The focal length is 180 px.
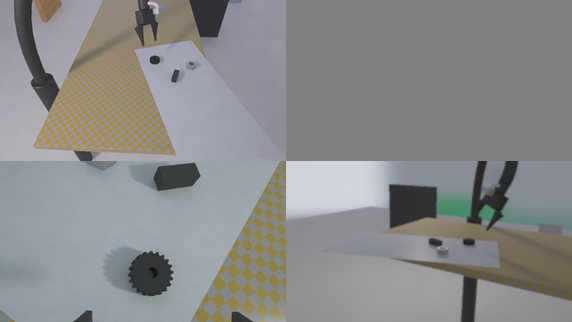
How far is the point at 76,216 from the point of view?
211 mm

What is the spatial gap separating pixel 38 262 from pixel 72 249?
36 mm

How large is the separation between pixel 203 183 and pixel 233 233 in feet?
0.286

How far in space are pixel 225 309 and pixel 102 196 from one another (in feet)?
0.682

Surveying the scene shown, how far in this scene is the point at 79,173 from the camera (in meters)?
0.229

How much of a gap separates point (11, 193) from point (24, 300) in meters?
0.119

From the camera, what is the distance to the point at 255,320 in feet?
0.742

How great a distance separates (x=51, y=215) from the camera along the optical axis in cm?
20.5

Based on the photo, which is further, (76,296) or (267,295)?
(267,295)

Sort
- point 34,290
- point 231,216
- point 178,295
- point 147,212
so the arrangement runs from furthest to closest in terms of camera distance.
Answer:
point 231,216 > point 147,212 > point 178,295 > point 34,290

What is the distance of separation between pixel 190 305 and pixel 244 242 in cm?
12.5

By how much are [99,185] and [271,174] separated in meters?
0.298

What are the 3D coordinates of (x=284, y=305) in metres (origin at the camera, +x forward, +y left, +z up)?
(0.242, -0.190, -0.086)

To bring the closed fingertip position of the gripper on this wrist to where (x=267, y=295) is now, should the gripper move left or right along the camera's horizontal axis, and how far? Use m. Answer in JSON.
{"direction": "right", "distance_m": 0.154}

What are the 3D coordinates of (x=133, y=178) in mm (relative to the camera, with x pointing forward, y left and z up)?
(246, 13, 86)

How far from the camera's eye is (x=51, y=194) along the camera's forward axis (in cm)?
21.2

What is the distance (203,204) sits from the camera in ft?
0.856

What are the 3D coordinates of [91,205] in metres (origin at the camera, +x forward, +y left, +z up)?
(0.220, 0.063, 0.044)

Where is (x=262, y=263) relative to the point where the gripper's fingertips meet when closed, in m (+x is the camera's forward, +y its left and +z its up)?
(0.132, -0.158, 0.021)

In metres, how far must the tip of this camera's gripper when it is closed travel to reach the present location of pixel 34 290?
0.134

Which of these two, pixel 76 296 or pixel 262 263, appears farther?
pixel 262 263

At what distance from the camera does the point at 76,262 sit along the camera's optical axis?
0.196 metres

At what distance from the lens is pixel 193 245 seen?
0.237 m

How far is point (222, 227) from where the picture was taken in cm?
25.6

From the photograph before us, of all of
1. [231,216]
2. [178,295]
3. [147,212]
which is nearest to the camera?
[178,295]

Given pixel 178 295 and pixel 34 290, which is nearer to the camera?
pixel 34 290
